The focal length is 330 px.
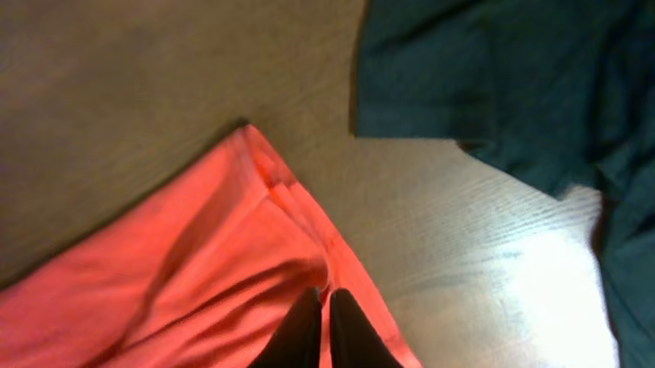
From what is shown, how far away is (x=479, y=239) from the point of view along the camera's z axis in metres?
0.247

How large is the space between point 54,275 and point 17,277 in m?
0.031

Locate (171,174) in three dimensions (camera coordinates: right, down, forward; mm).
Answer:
(-112, -6, 241)

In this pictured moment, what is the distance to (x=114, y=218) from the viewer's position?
9.90 inches

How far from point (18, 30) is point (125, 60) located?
0.072 m

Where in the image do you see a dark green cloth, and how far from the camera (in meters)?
[512,82], 0.214 meters

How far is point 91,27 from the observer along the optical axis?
218 millimetres

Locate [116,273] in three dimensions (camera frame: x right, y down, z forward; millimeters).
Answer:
(-166, 72, 262)

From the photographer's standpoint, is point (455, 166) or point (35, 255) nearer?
point (455, 166)

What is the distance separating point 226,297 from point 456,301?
0.182m

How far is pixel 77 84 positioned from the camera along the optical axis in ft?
0.748

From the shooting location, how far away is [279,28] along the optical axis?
0.705 ft

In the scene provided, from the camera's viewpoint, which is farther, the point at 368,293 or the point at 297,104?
the point at 368,293

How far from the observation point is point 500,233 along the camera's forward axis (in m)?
0.245

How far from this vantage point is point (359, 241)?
0.819 feet

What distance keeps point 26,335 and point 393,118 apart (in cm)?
35.1

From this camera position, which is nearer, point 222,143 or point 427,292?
point 222,143

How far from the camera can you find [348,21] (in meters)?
0.213

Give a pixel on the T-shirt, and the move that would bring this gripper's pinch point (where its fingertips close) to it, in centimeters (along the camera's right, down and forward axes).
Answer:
(155, 276), offset (-13.4, 4.0, 16.7)
